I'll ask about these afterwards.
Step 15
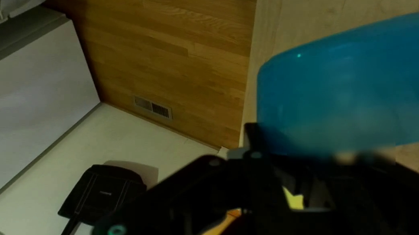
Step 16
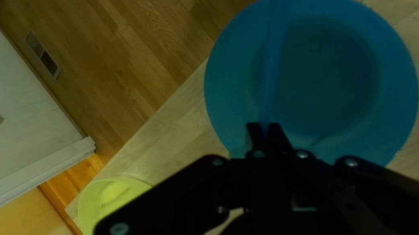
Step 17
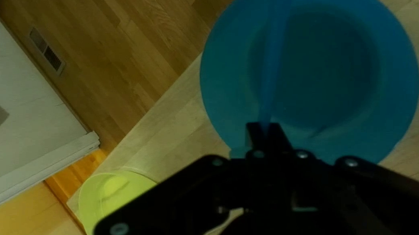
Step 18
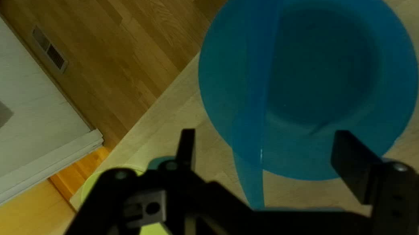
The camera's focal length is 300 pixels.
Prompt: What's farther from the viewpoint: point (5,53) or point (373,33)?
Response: Point (5,53)

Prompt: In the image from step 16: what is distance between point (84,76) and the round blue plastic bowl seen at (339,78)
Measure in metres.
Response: Approx. 1.69 m

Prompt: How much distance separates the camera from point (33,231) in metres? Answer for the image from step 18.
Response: Approx. 2.20 m

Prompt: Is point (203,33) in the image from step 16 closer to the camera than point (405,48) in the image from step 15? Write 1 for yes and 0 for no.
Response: 0

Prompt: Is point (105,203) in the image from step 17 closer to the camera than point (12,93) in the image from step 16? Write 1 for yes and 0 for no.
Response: 1

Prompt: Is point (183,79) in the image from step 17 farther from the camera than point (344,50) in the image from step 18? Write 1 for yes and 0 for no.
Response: 1

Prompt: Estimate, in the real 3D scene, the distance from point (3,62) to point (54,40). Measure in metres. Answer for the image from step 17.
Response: Approx. 0.35 m

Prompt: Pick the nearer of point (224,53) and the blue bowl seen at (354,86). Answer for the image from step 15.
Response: The blue bowl seen at (354,86)

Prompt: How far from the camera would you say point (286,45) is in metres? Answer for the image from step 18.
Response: Approx. 0.20 m

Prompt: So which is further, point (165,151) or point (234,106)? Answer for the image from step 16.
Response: Point (165,151)

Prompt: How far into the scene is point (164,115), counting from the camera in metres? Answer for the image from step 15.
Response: Approx. 2.10 m

